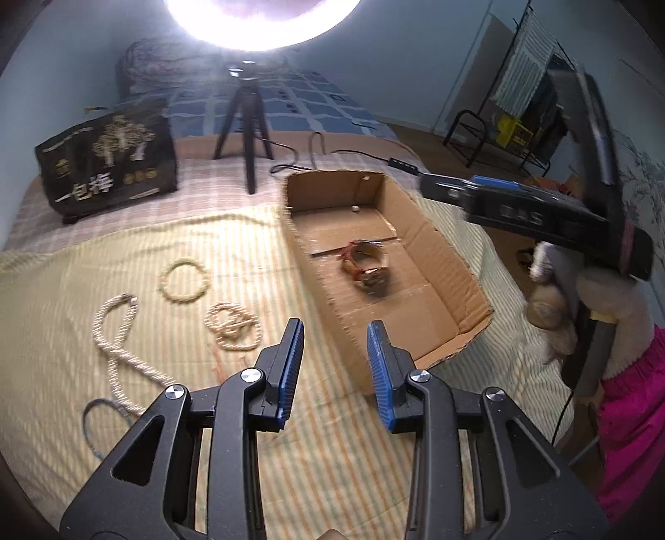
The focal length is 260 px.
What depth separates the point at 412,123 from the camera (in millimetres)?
1821

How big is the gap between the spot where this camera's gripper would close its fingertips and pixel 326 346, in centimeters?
12.6

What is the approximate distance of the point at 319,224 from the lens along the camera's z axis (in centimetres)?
34.2

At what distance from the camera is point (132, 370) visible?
6.87 inches

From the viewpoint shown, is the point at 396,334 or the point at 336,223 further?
the point at 336,223

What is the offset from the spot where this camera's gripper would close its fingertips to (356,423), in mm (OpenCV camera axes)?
(22, 115, 74)

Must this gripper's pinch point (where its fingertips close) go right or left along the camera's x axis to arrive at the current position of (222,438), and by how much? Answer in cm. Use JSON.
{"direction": "left", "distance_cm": 2.7}

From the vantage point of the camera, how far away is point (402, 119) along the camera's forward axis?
1774 millimetres

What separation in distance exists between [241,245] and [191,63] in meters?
0.950

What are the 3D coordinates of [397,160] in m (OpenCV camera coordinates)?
(0.144, -0.229, 0.531)

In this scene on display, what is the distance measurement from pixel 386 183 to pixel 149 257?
0.341m

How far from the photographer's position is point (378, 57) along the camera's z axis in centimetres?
129.5

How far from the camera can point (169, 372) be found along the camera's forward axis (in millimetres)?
188

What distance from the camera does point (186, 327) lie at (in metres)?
0.221

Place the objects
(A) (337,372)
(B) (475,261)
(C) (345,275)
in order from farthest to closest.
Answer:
(B) (475,261)
(C) (345,275)
(A) (337,372)

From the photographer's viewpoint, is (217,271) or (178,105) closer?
(217,271)

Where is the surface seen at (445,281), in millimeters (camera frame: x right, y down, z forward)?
(144, 24, 307)

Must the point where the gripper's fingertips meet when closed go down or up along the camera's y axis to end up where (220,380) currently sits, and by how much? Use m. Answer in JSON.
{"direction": "down", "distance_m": 0.072}

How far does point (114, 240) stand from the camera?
9.70 inches

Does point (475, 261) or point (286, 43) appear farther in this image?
point (475, 261)

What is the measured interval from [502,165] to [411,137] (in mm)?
1152

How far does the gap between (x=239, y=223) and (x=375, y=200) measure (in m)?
0.210

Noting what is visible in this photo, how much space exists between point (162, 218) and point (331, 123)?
0.549 meters

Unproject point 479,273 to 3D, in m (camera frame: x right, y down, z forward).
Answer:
(0.237, 0.018, 0.370)

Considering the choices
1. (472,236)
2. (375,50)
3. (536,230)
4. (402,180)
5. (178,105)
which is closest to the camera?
(536,230)

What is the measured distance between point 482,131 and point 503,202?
6.620 feet

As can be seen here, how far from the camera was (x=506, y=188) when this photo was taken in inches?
4.21
